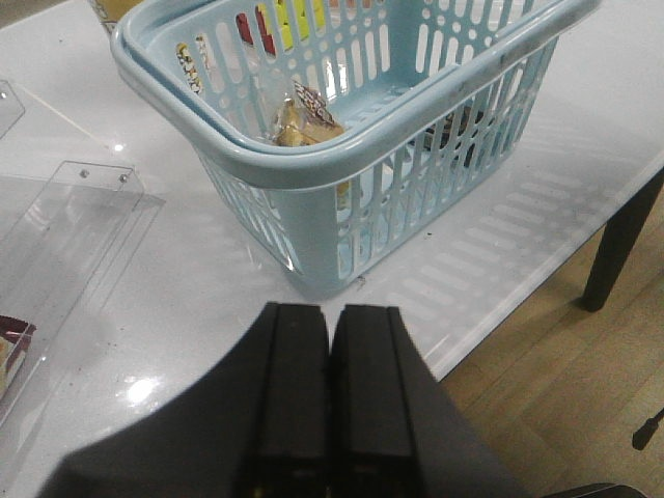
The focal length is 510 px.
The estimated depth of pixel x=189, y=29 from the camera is 388 millimetres.
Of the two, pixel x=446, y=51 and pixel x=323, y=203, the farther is pixel x=446, y=51.
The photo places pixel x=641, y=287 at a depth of 1148 millimetres.
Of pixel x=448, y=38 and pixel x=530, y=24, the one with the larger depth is pixel x=448, y=38.
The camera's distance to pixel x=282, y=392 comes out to 82 millimetres.
